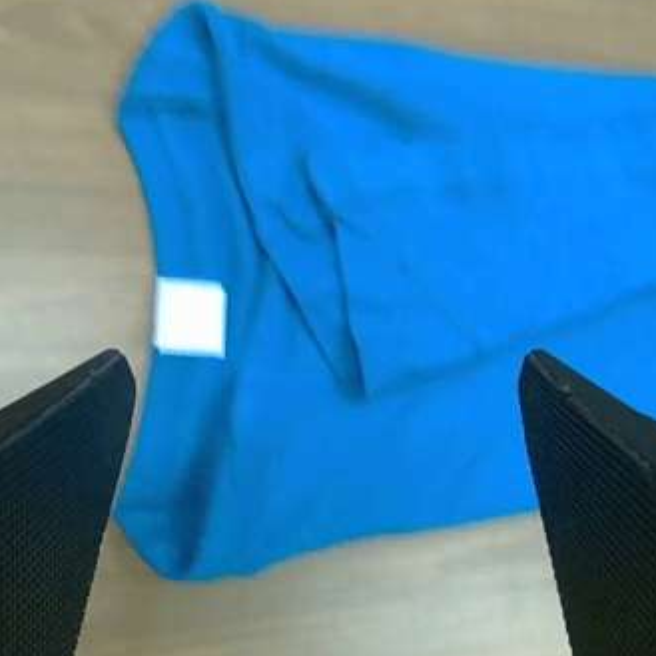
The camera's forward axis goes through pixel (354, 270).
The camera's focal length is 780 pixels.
**Question:** If the camera's axes are x right, y forward, z up, what are the coordinates of the white label relative to the camera, in centimeters?
**Answer:** (-5.9, 28.2, -1.7)

